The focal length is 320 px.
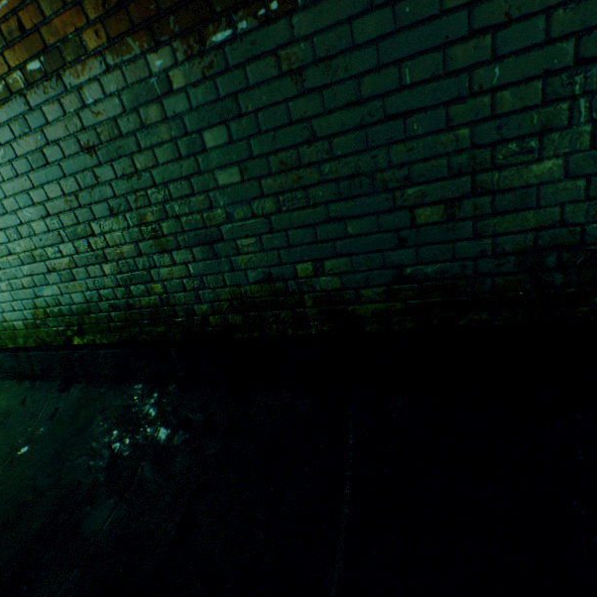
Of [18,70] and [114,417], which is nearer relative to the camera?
[18,70]

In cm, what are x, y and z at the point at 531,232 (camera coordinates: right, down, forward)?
(98, -28, 134)

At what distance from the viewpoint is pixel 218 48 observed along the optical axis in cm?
138

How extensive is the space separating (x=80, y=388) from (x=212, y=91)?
7.83 ft

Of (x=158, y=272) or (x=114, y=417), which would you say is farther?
(x=114, y=417)

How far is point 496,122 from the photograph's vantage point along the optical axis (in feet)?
4.00

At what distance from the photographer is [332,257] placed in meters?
1.66

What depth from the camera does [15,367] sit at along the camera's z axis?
117 inches

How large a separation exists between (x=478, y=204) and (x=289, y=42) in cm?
103

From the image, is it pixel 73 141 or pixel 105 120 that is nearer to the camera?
pixel 105 120

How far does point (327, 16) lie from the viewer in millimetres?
1225

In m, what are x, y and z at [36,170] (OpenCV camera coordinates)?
(-1.65, -0.81, 1.99)

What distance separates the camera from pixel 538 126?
1.19 metres

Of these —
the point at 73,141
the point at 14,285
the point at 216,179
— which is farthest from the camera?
the point at 14,285

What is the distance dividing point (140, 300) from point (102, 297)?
1.14 ft

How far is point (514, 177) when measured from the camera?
1.28 meters

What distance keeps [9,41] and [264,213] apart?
5.23 ft

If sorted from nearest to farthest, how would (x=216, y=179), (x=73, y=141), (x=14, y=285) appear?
(x=216, y=179) → (x=73, y=141) → (x=14, y=285)

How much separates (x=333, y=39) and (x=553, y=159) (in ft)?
3.17

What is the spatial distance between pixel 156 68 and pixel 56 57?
59 cm

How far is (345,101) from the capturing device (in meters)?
1.33

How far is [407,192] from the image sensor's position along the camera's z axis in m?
1.42

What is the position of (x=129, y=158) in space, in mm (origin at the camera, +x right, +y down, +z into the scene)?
(-938, -781, 1759)
